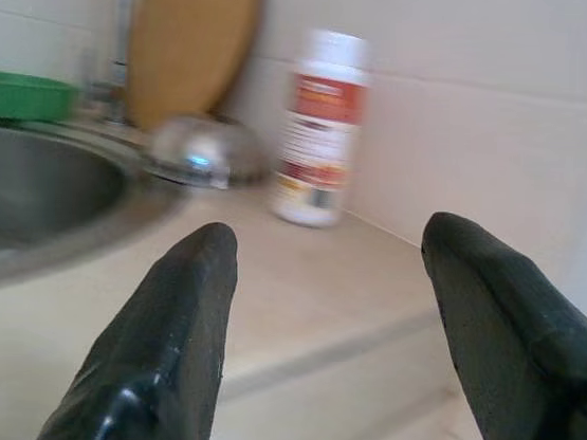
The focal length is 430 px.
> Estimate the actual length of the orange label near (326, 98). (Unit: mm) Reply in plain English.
I'd say 48 mm.
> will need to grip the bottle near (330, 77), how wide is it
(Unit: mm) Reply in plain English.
I'd say 52 mm.
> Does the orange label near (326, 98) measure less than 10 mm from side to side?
No.
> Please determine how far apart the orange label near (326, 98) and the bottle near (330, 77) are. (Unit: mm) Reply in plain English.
15 mm
